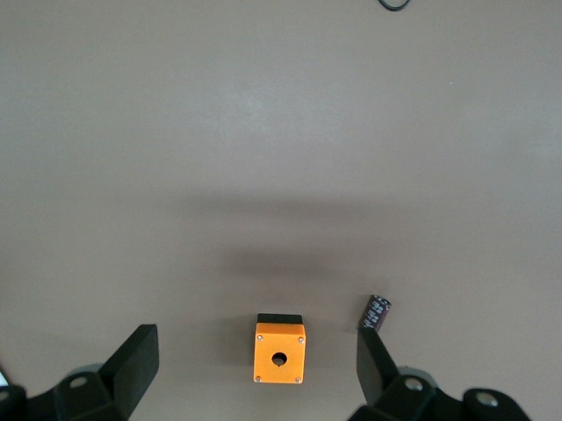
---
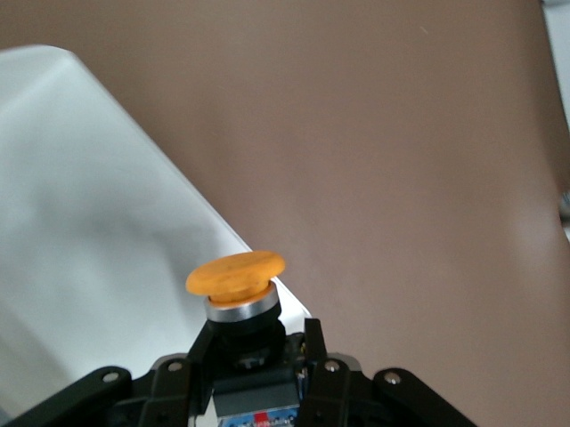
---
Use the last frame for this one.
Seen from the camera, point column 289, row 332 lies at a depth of 25.8 cm.
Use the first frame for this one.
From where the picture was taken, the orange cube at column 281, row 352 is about 48.5 cm away.
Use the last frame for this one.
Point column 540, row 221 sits 52.1 cm from the camera.
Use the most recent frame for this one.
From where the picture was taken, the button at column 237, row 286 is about 12.7 cm away.
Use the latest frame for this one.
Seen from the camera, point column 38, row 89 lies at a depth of 23.5 cm.
